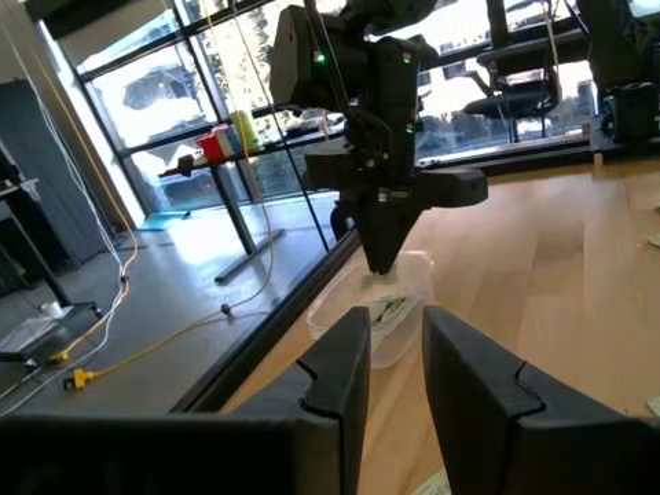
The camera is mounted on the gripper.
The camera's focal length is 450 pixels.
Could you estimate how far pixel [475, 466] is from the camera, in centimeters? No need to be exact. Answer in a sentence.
The estimated depth of pixel [475, 466] from the camera is 7 cm.
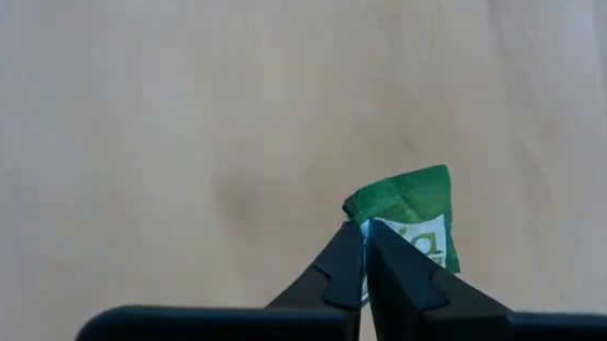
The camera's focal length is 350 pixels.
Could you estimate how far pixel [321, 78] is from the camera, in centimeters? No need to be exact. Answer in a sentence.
The estimated depth of pixel [321, 78] from the camera is 19 cm.
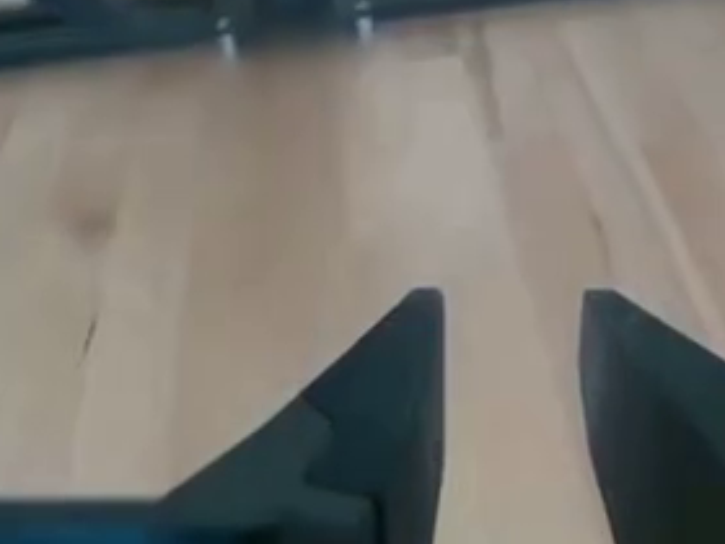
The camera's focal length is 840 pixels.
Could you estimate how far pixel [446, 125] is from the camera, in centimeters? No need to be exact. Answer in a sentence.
The estimated depth of pixel [446, 125] from the camera is 55 cm.
